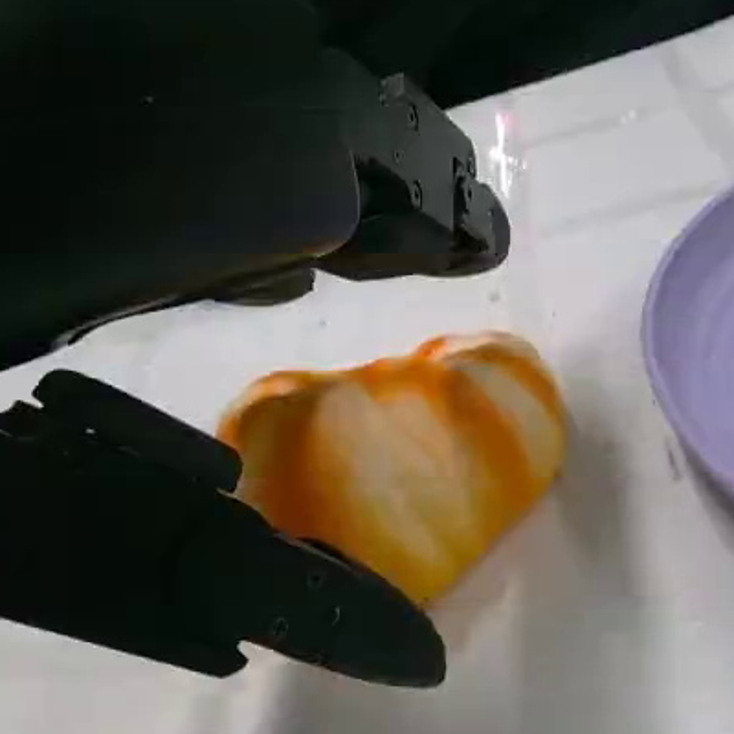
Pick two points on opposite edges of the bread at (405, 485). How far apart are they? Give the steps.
Real size ≈ 6.1 cm
Edges: (378, 359), (429, 598)
Apparent size = √((429 - 378)² + (598 - 359)²) = 244 px
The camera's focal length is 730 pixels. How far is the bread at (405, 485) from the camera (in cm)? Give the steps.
Distance from the camera = focal length · real size / apparent size = 730 · 6.1 / 244 = 18.2 cm
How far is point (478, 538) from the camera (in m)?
0.177
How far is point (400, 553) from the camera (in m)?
0.166
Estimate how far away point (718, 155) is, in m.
0.304
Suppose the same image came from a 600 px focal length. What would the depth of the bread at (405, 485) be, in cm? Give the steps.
Distance from the camera = focal length · real size / apparent size = 600 · 6.1 / 244 = 15.0 cm
